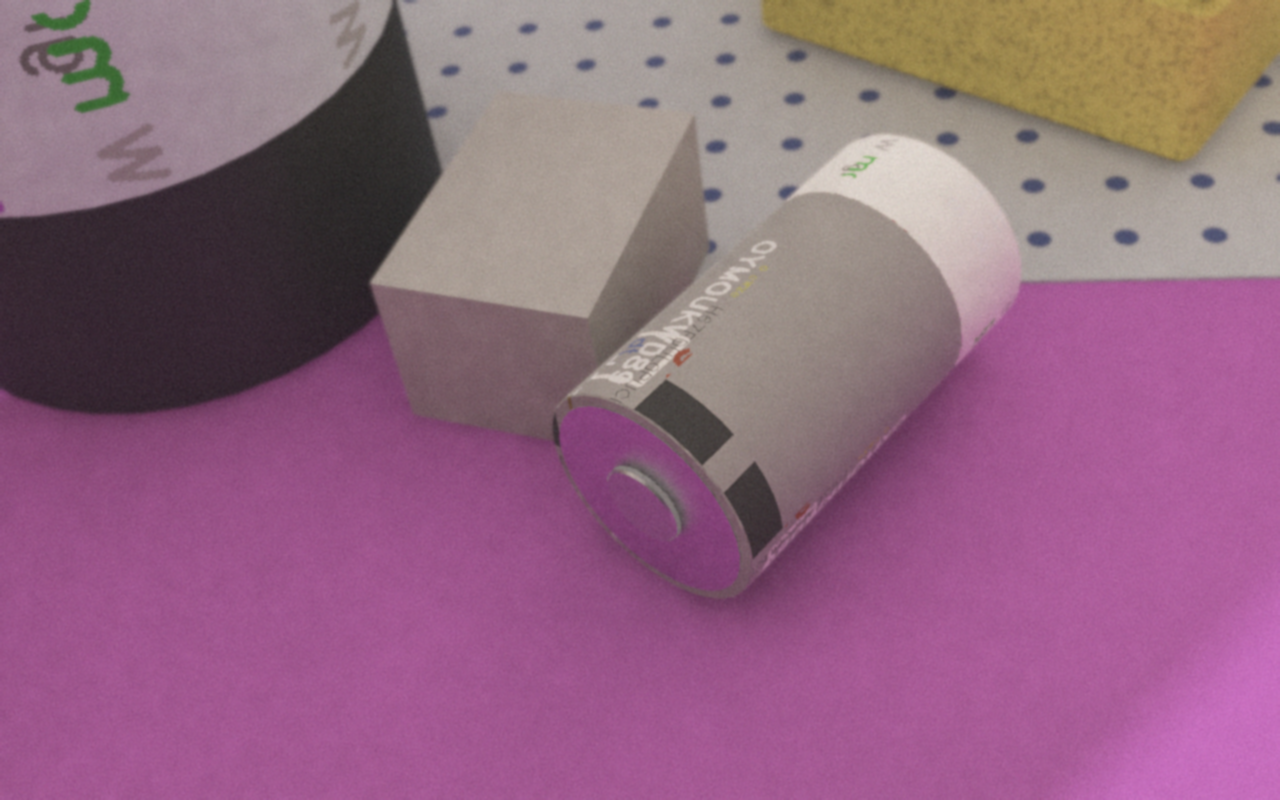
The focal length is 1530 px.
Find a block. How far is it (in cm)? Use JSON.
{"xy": [541, 256], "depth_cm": 21.1}
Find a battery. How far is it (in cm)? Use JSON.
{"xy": [788, 363], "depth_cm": 18.7}
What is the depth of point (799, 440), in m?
0.185
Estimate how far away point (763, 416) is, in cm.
18.3
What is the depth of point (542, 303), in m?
0.205
